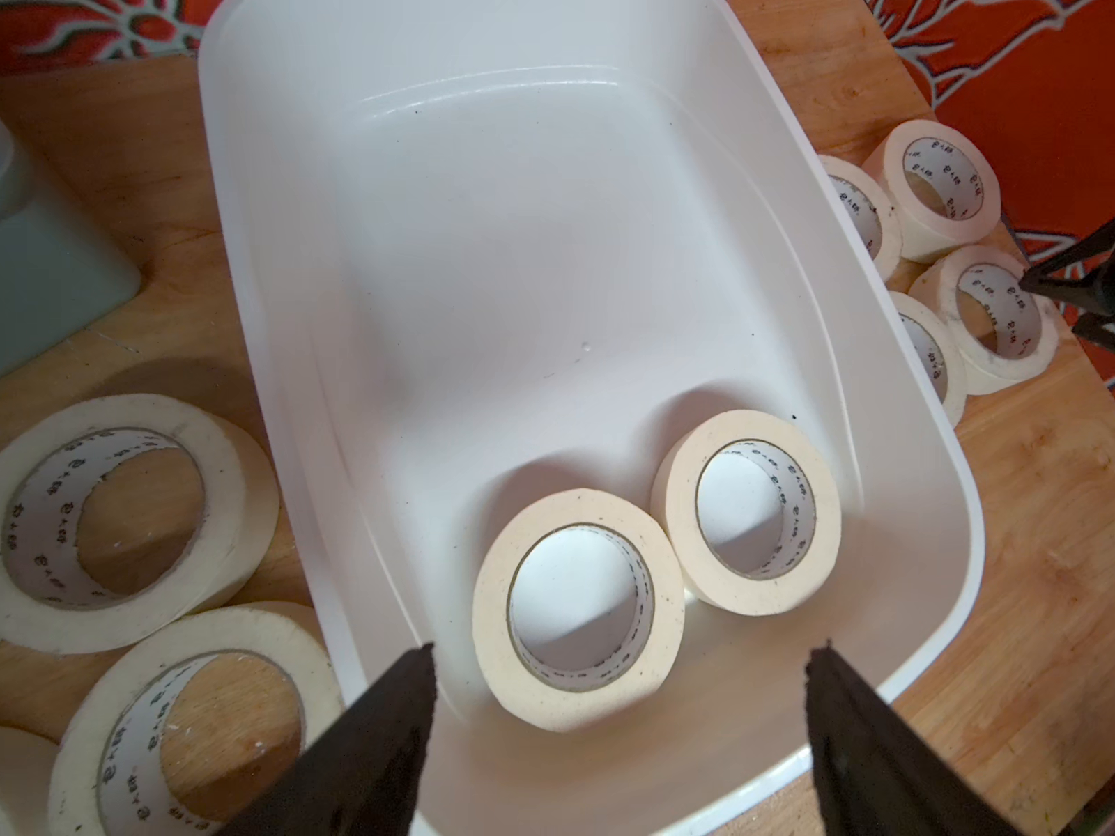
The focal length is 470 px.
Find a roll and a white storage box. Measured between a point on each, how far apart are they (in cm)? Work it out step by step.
Roll: at (65, 605), depth ~ 21.5 cm
White storage box: at (548, 256), depth ~ 34.5 cm
Gap in the image plane ~ 27.8 cm
Depth gap = 34.5 - 21.5 = 13.0 cm
Distance = sqrt(gap in the image plane**2 + depth gap**2) = sqrt(27.8**2 + 13.0**2) = 30.7 cm
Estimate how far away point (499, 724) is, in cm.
26.3
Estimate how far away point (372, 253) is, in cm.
31.9
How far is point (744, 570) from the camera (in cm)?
31.0
